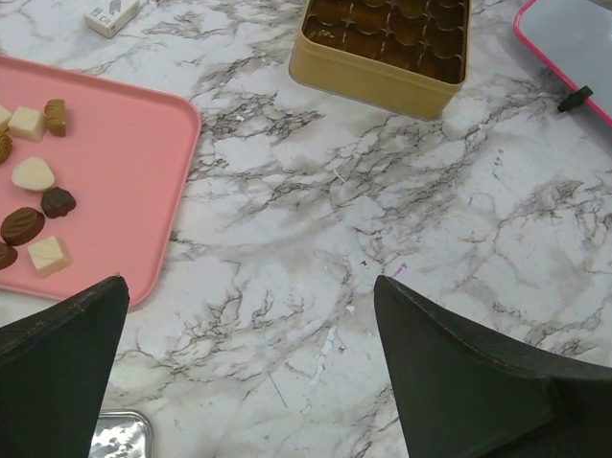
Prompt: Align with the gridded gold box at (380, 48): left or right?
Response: right

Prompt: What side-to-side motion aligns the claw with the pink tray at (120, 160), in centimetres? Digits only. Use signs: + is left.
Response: 13.2

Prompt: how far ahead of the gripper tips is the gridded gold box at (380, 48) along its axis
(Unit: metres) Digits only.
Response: 0.349

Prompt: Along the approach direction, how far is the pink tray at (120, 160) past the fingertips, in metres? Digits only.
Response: 0.225

